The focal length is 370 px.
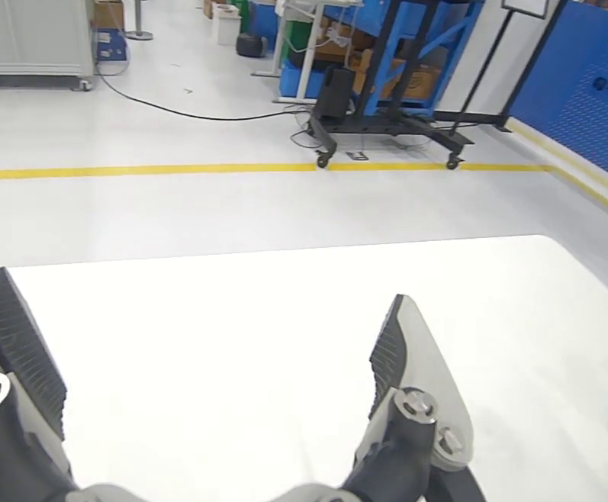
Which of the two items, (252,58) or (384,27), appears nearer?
(384,27)

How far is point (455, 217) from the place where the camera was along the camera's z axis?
2287 mm

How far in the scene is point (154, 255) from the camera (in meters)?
1.434

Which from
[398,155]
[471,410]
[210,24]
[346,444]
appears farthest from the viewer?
[210,24]

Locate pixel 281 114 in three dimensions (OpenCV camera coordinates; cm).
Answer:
(-17.6, -106.4, 295.4)

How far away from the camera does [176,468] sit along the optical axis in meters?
0.286

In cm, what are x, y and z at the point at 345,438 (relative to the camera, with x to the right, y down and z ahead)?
(4.1, 18.2, 35.6)

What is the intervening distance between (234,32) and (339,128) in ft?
8.553

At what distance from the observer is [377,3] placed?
292.0cm

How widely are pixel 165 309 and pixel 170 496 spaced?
0.201 meters

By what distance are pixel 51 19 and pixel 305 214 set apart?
7.499 feet

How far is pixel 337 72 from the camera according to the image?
7.596ft

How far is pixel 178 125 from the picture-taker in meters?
2.412

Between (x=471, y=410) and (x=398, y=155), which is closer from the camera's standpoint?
(x=471, y=410)

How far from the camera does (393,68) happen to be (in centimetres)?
295.2

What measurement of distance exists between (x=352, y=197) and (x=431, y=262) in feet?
5.265

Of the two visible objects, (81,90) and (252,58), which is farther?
(252,58)

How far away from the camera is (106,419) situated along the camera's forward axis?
0.966 ft

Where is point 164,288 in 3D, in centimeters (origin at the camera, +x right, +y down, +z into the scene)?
(-17.1, 4.6, 43.0)

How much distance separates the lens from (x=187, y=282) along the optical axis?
0.449 m

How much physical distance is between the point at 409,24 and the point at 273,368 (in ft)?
9.809

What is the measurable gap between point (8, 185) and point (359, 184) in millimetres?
1914

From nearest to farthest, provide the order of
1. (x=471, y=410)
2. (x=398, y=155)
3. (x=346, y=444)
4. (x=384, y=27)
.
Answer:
1. (x=346, y=444)
2. (x=471, y=410)
3. (x=384, y=27)
4. (x=398, y=155)
